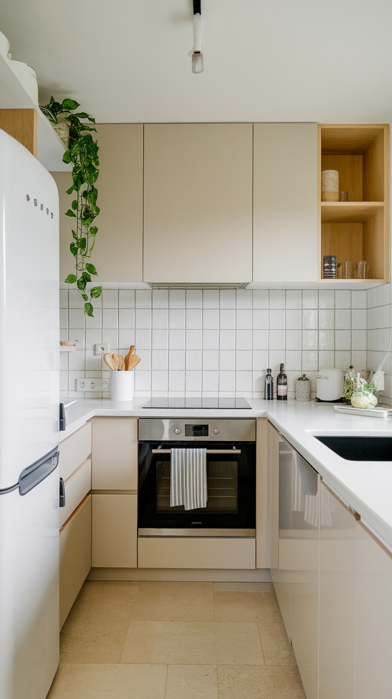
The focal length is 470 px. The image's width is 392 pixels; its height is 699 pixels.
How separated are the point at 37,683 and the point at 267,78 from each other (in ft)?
7.82

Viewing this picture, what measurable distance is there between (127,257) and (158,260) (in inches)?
6.7

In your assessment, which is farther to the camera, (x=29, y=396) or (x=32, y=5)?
(x=32, y=5)

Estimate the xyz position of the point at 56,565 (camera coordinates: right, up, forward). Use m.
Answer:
(-0.47, -0.73, 1.58)

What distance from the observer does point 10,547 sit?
1.19 m

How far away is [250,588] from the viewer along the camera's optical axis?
2314 millimetres

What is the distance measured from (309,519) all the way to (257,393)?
1.44 m

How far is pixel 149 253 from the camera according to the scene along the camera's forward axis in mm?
2488

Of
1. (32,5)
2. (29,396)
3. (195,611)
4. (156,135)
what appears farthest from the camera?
(156,135)

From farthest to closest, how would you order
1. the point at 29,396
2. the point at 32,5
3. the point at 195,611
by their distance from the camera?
the point at 195,611, the point at 32,5, the point at 29,396

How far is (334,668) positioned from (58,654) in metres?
1.01

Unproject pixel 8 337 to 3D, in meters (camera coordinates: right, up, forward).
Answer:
(-0.46, 0.03, 1.14)

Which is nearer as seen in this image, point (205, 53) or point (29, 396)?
point (29, 396)

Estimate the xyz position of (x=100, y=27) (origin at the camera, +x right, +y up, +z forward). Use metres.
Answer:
(-0.35, 1.17, 1.71)

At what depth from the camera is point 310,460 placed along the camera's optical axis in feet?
4.47

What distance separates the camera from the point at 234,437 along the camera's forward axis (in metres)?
2.34

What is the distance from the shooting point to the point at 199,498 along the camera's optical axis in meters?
2.29

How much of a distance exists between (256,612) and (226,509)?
0.47m

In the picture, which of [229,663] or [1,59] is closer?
[1,59]

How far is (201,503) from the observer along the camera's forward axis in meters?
2.29

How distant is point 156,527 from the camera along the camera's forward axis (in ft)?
7.70

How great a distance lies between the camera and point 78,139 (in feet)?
7.29

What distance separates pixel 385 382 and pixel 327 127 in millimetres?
1380
